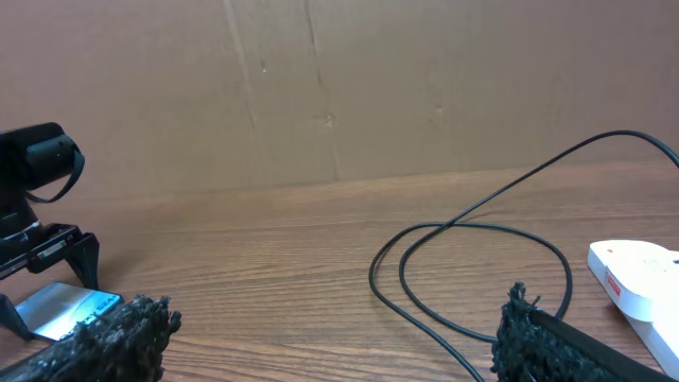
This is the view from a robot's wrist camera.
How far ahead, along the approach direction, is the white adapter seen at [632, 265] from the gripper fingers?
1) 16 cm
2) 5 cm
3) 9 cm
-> 1) 16 cm
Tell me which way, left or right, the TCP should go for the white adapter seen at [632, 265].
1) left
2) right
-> 2) right
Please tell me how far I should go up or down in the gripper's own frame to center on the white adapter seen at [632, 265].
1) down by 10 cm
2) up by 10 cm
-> 1) down by 10 cm
